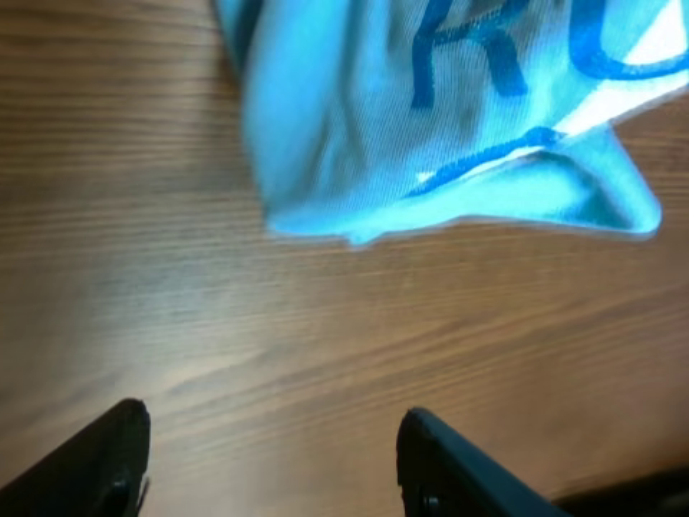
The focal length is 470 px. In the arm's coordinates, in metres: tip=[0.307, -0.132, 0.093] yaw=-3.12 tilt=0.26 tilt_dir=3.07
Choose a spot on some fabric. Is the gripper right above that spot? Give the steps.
Fabric: pixel (434, 106)
Going straight down, the gripper lands at: (207, 226)
Offset right in the image ≈ 0.048 m
Offset up in the image ≈ 0.055 m
Image right, in the arm's axes = (cos(yaw), sin(yaw)) = (cos(-3.12), sin(-3.12)) = (-1.000, -0.022)
Image up, in the arm's axes = (-sin(yaw), cos(yaw)) = (0.022, -1.000)
Move = offset right × image right + offset up × image up = 0.048 × (-1.000, -0.022) + 0.055 × (0.022, -1.000) = (-0.047, -0.056) m
Target = tip + move = (0.307, -0.132) + (-0.047, -0.056) = (0.260, -0.188) m
Length of the move = √((-0.047)² + (-0.056)²) = 0.073 m
Lined up (within 0.02 m)? 0.073 ≥ 0.02, so no
